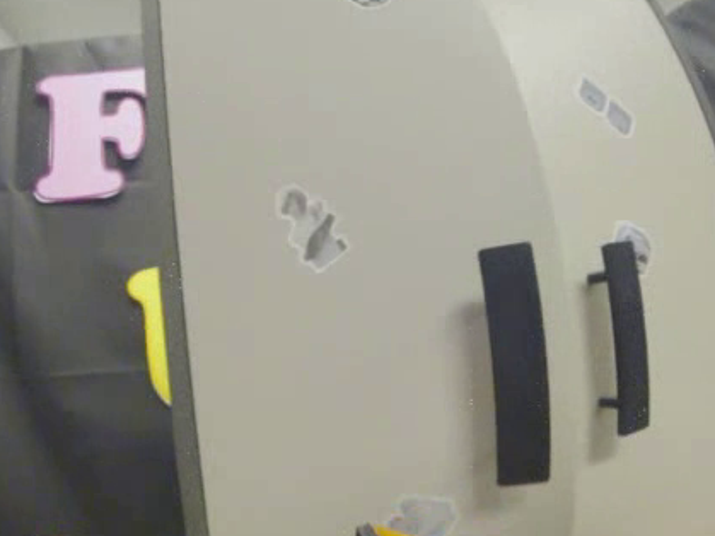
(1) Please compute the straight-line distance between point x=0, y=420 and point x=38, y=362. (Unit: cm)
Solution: 14.2
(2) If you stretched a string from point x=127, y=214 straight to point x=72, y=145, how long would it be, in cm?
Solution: 22.6
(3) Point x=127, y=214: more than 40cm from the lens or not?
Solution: yes
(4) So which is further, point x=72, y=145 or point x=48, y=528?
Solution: point x=72, y=145
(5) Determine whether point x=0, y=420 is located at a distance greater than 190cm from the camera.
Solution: no
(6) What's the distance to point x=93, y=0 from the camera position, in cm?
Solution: 238.8
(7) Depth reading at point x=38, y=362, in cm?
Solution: 81.8
